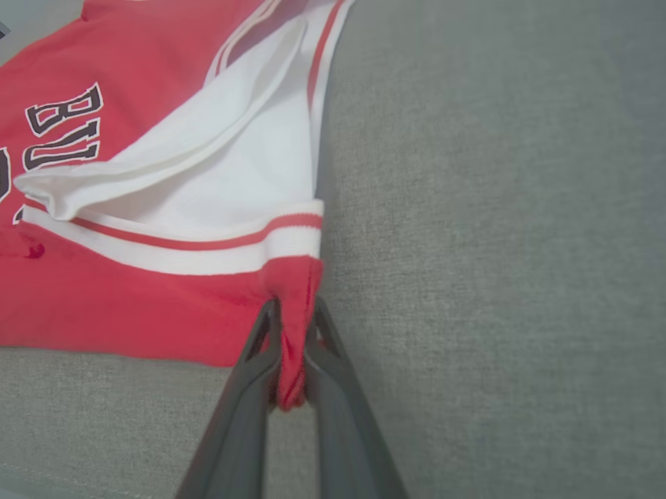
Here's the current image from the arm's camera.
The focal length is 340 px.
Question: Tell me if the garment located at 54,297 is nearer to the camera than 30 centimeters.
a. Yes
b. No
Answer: a

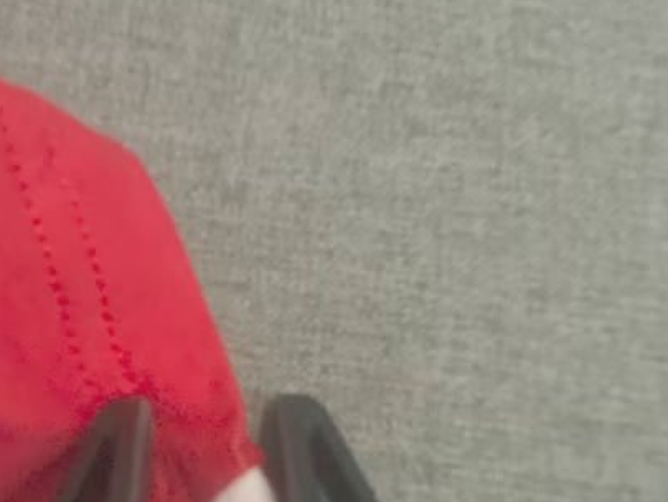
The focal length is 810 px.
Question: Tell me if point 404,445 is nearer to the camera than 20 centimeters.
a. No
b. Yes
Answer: b

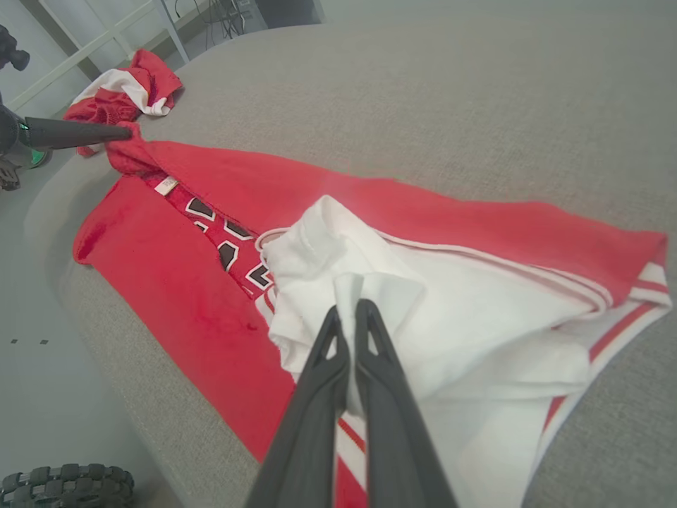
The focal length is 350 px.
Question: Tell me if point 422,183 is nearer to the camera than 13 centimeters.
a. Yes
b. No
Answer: b

